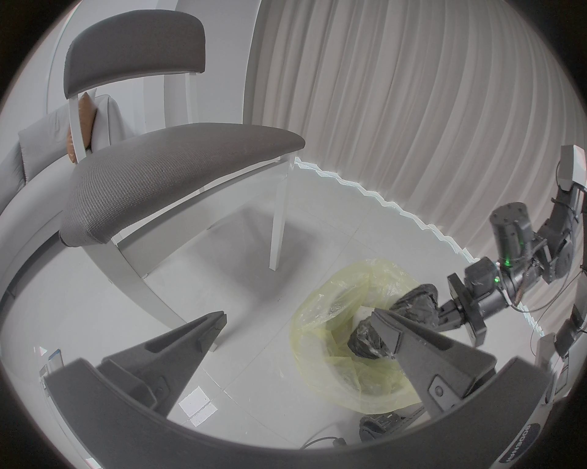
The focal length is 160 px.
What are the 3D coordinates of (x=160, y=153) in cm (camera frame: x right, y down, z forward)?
(-14.9, -9.1, 13.0)

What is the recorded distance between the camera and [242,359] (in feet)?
1.12

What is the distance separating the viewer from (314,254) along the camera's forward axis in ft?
2.19

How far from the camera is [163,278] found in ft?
1.49

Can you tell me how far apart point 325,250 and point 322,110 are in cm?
127.7

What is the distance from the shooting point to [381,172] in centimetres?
116.1

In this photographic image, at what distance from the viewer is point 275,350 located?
0.38 m

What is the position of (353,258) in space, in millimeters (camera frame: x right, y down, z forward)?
(267, 103, 688)

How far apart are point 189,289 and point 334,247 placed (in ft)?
2.01

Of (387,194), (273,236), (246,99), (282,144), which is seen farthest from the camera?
(246,99)

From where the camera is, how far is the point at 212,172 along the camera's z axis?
0.447ft

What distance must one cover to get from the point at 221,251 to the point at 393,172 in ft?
4.32

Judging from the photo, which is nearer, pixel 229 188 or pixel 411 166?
pixel 229 188

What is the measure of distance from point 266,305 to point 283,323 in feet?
0.26

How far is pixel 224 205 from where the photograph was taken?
19.9 centimetres

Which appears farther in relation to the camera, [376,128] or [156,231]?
[376,128]

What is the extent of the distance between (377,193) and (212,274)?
1.36 metres

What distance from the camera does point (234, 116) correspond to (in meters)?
1.54

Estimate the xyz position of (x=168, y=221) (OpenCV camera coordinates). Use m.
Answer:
(-0.117, -0.013, 0.124)

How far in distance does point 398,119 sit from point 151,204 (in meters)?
1.42

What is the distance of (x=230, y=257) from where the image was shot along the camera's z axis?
0.58 m

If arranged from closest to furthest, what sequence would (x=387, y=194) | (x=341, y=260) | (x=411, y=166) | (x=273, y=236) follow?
(x=273, y=236) → (x=341, y=260) → (x=411, y=166) → (x=387, y=194)

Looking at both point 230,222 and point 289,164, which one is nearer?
point 289,164
